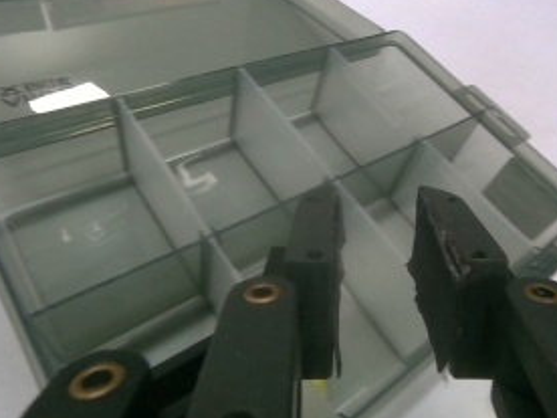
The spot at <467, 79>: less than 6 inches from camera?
no

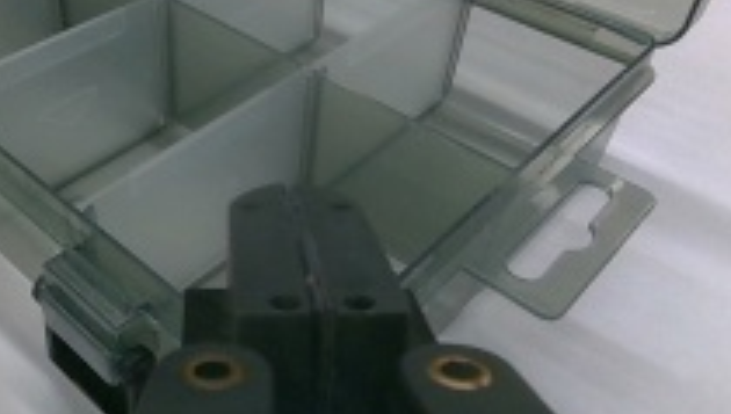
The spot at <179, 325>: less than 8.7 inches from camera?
yes

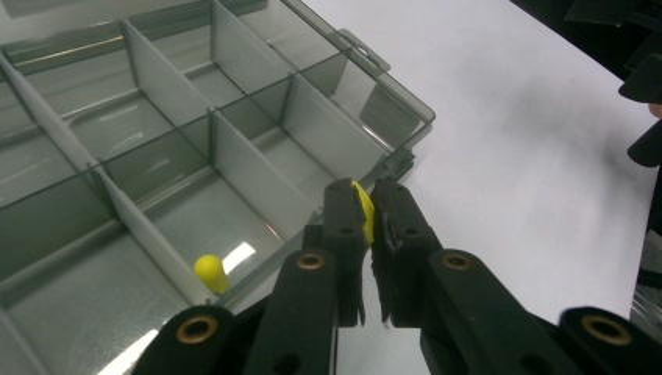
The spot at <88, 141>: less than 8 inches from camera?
yes

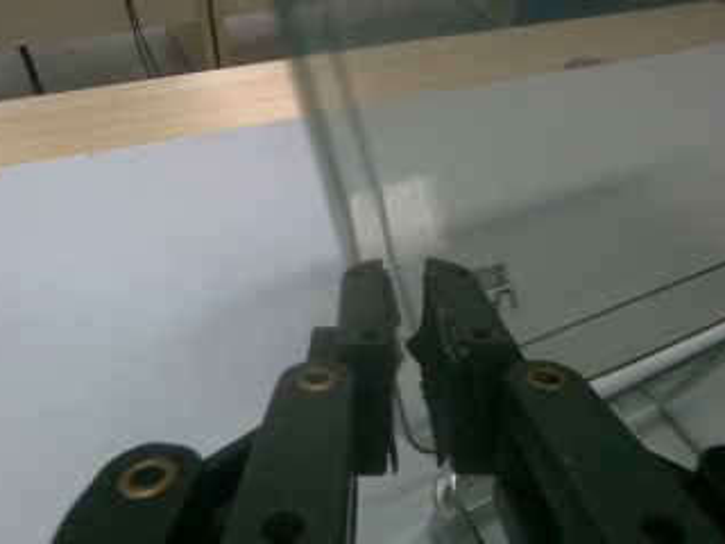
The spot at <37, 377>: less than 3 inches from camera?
no

